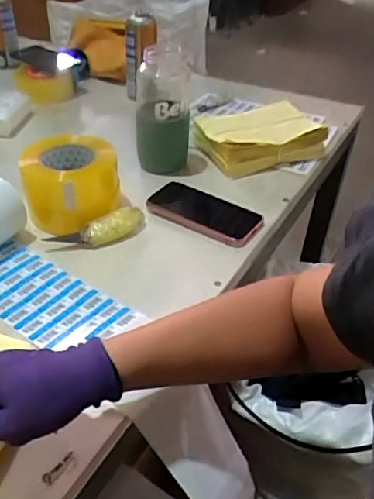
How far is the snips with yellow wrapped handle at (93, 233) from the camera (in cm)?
71.1
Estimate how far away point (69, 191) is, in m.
0.698
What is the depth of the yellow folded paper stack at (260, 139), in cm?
88.5
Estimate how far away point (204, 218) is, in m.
0.735
